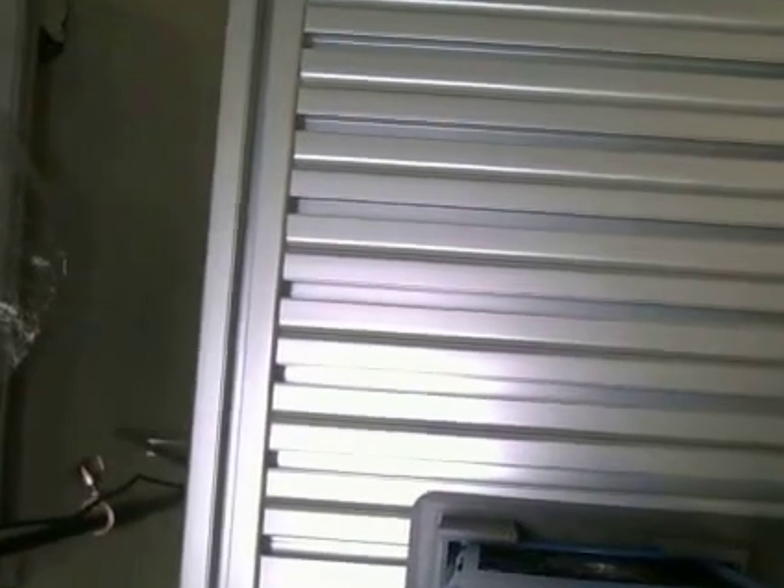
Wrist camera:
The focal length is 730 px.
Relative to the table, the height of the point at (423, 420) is 0.0 cm.
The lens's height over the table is 33.6 cm.
